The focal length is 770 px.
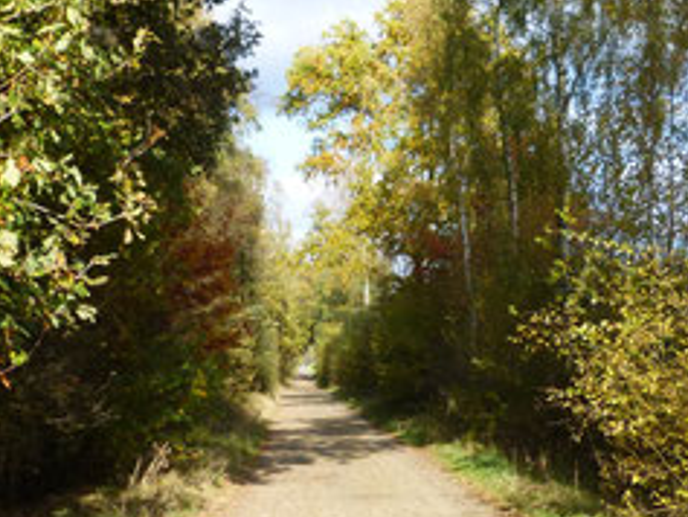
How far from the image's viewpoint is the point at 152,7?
9166 millimetres

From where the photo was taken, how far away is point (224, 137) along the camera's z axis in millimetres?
11879

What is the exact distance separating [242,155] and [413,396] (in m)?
9.57

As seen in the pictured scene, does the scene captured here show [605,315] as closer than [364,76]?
Yes

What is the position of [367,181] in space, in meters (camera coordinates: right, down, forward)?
(0.75, -2.48, 27.53)

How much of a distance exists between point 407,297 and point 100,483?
1489cm

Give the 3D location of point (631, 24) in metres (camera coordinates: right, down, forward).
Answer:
(5.12, -4.05, 14.83)

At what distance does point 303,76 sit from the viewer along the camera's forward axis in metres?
29.7

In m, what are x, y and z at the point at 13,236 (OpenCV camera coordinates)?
(-1.38, -0.07, 3.17)

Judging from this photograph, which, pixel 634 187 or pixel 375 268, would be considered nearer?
pixel 634 187

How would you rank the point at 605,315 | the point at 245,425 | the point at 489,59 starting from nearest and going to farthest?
1. the point at 605,315
2. the point at 489,59
3. the point at 245,425

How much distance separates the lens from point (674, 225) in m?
12.1

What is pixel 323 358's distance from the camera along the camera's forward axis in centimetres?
4487

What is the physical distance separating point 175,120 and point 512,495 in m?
7.32

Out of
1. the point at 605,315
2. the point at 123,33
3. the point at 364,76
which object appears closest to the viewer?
the point at 123,33

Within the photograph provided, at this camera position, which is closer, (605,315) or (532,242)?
(605,315)

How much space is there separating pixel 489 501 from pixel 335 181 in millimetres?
18862

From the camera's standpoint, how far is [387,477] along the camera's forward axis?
46.4 ft

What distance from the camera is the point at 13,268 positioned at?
3432 mm

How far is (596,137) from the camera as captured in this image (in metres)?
15.1

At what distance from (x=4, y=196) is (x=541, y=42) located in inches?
558

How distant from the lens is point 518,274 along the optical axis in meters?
15.1

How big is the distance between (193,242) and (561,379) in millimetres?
6571
